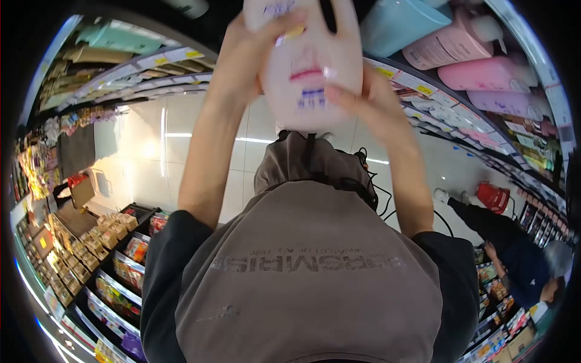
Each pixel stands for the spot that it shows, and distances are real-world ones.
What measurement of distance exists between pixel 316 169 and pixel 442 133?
3.274 feet

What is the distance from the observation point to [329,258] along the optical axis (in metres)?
0.209

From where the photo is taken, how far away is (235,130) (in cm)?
22.2

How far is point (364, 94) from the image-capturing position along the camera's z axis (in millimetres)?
189

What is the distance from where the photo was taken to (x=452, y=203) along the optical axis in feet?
4.362

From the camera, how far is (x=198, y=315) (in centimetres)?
13.2

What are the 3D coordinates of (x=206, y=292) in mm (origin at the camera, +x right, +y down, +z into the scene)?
(-90, 99, 152)

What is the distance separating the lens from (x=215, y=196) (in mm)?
273

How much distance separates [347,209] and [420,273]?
0.154m

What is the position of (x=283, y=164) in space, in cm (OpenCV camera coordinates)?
(-3.1, -6.8, 43.1)

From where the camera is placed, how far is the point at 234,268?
0.622 feet

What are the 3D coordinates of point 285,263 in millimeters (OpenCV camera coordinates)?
(-13, 78, 199)

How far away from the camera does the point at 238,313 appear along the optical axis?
0.141 metres

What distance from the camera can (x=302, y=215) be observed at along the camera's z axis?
269 millimetres

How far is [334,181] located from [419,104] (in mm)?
499
